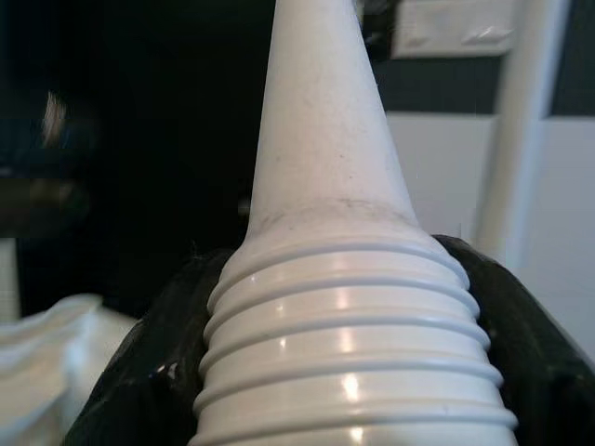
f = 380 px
Q1. In this picture, how far from the camera is point (348, 172)? [m] Roughly is fine.
A1. ~0.07 meters

Q2. Checking: how far is point (479, 352) from my camera right now? [m] Roughly is fine.
A2. ~0.06 meters

Q3. Any idea how far point (291, 49) is from point (375, 166)? [m] Roughly is fine.
A3. ~0.04 meters

